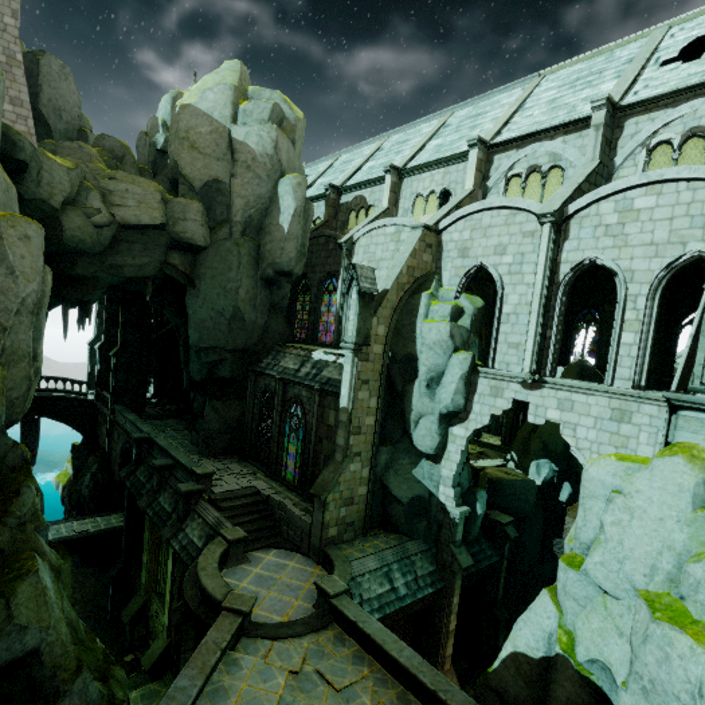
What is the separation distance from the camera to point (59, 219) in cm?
1743

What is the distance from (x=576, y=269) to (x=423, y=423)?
28.8 feet

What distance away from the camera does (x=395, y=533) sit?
20.8 meters

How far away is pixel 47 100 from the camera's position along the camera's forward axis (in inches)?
1051

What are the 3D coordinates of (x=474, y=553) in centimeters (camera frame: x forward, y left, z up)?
(2222, -616, -1033)

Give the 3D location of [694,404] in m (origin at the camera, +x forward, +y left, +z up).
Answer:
(9.92, -7.41, -1.16)

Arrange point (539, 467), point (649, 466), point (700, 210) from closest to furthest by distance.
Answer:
point (649, 466) → point (700, 210) → point (539, 467)

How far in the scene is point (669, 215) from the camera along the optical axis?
14835mm

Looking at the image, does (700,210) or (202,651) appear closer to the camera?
(202,651)

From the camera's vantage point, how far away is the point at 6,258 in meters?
9.72

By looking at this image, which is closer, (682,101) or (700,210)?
(700,210)

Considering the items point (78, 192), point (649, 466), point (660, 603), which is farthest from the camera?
point (78, 192)

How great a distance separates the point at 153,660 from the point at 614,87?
3396 cm

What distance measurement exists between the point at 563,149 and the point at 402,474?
16738 millimetres

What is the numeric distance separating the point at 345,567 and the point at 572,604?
8806mm

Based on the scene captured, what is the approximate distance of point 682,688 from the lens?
756 centimetres

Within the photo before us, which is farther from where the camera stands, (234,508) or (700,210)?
(234,508)

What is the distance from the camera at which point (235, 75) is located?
26.0m

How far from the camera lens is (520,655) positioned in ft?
38.2

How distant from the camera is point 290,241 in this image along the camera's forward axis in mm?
24407

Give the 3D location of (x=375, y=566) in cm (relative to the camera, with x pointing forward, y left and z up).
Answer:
(1813, -90, -909)

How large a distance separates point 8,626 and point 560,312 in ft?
59.8

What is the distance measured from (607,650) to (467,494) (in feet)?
36.9
